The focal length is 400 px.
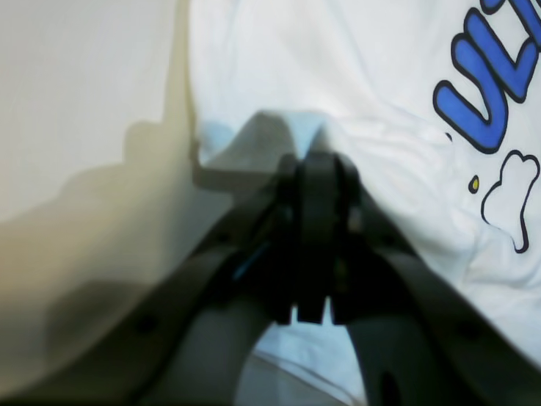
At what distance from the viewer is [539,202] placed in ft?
0.684

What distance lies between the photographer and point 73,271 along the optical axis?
5.05 inches

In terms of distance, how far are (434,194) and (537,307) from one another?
0.383 feet

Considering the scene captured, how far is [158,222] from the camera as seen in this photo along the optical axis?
0.137 m

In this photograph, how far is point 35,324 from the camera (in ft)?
0.413

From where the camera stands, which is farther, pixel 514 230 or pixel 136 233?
pixel 514 230

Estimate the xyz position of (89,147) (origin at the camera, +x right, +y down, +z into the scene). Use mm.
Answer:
(-53, -17, 125)

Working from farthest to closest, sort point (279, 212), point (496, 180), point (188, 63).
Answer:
point (496, 180), point (188, 63), point (279, 212)

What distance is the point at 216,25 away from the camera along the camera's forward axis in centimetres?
13.3

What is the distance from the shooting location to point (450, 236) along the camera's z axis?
17.2 cm

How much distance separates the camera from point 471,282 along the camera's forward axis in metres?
0.190

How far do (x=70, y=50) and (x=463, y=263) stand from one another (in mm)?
176

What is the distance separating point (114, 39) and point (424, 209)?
130 millimetres

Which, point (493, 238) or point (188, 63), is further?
point (493, 238)

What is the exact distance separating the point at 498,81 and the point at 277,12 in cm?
12.0

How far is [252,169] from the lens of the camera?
0.137m

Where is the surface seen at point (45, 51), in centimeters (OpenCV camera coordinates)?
(-6.2, -4.2, 11.7)

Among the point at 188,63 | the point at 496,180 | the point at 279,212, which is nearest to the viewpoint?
the point at 279,212

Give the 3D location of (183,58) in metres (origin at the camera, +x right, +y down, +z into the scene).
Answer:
(-0.028, -0.047, 0.133)

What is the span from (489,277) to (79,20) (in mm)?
206

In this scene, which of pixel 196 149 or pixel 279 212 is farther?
pixel 196 149

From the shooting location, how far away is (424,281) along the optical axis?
7.0 cm
